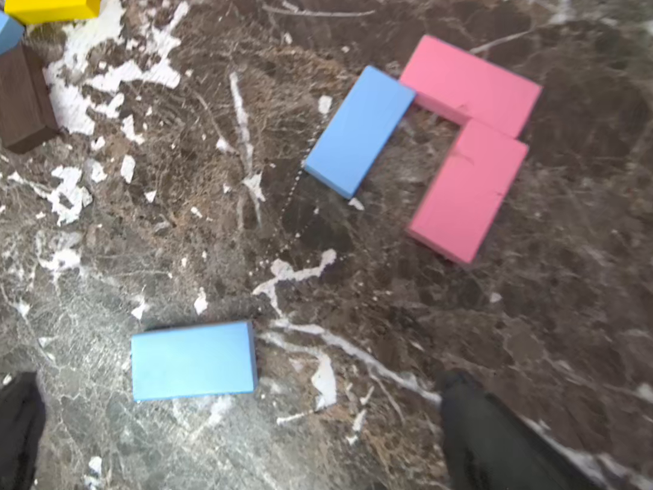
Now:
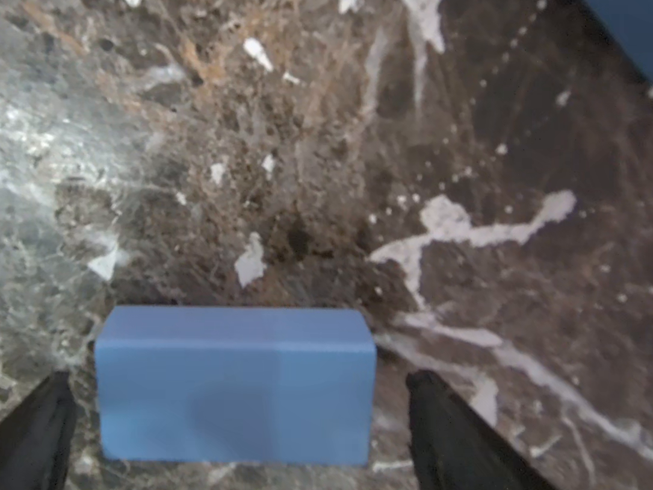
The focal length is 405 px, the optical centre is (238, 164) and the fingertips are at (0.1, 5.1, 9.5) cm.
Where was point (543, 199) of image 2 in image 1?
[321, 254]
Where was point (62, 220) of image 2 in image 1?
[122, 292]
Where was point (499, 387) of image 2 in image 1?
[331, 358]
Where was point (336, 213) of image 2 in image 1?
[234, 273]
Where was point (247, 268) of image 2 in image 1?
[199, 305]
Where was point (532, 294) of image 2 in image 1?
[331, 302]
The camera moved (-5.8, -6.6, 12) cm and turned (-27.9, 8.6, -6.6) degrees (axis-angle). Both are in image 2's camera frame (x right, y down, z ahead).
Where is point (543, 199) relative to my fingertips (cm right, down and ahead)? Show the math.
Match in image 1: (321, 254)
Lens distortion: small
Without the rotation = (321, 254) rotated by (27.9, -8.6, 6.6) degrees = (259, 58)
Shift in x = 259 - 543 = -284 px
Pixels from centre = 259 - 238 = 21 px
Depth = (focal length * move right - pixels from centre * move ahead) / shift = (405 * (-5.8) - 21 * 12) / (-284) = (-2349 - 252) / (-284) = -2601 / (-284) = 9.2 cm
Right of the camera = (x - centre x) * depth / focal length = (543 - 238) * 9.2 / 405 = 6.9 cm
Down from the camera = (y - centre y) * depth / focal length = (199 - 164) * 9.2 / 405 = 0.8 cm
From the fingertips = (right, down, depth) - fingertips = (6.9, 0.8, 9.2) - (0.1, 5.1, 9.5) = (6.8, -4.3, -0.3) cm
Would closing now pinch that exact spot? no
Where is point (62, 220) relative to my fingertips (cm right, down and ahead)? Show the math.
Match in image 1: (122, 292)
Lens distortion: small, but non-square pixels can throw off triangulation
Depth by eye ~ 9.7 cm
Right of the camera = (x - centre x) * depth / focal length = (62 - 238) * 9.7 / 405 = -4.2 cm
Down from the camera = (y - centre y) * depth / focal length = (220 - 164) * 9.7 / 405 = 1.3 cm
From the fingertips = (right, down, depth) - fingertips = (-4.2, 1.3, 9.7) - (0.1, 5.1, 9.5) = (-4.3, -3.8, 0.2) cm
Would closing now pinch that exact spot? no
